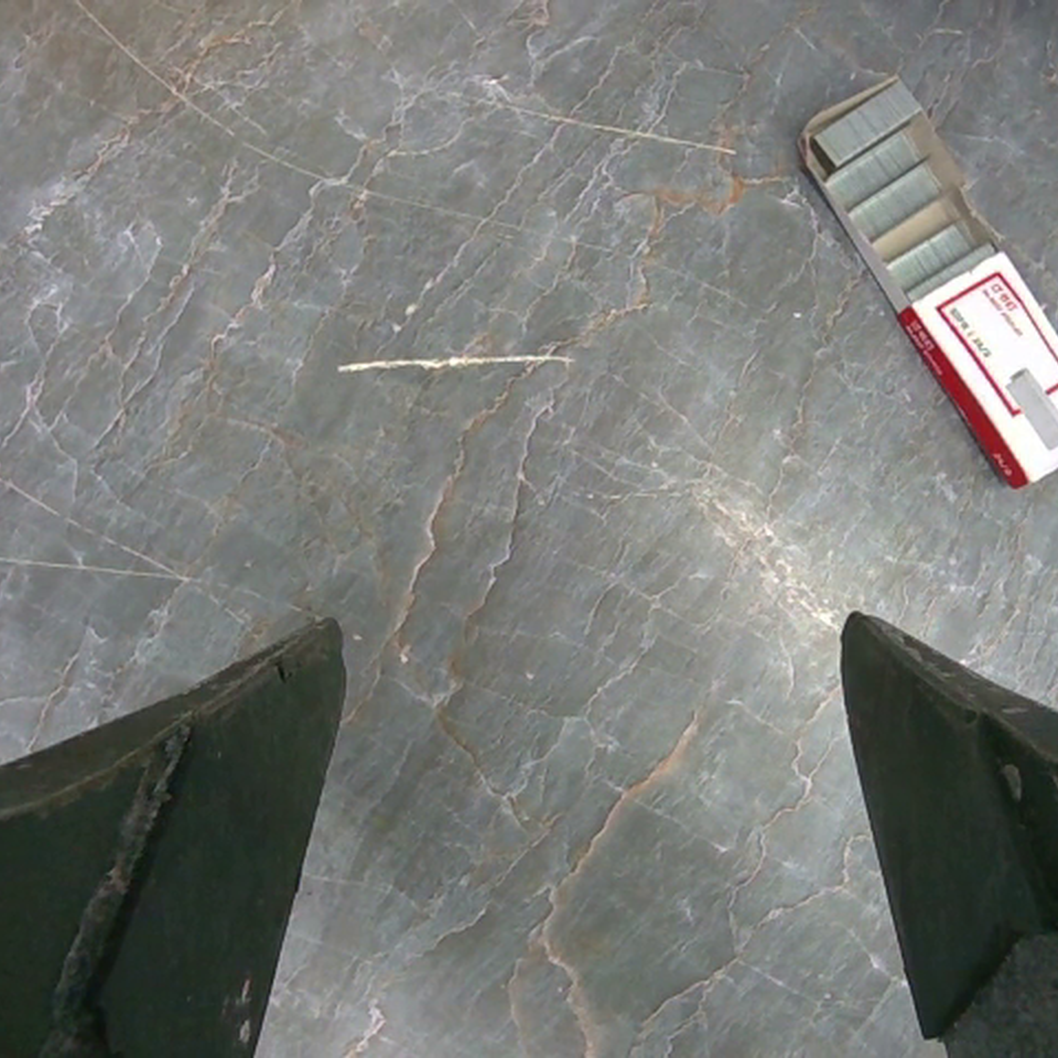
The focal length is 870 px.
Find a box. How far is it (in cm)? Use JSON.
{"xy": [880, 164], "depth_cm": 28.8}
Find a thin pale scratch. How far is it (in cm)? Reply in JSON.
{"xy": [452, 362], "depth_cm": 26.2}
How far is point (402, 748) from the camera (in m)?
0.25
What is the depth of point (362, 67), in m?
0.27
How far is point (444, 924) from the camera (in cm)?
24.8
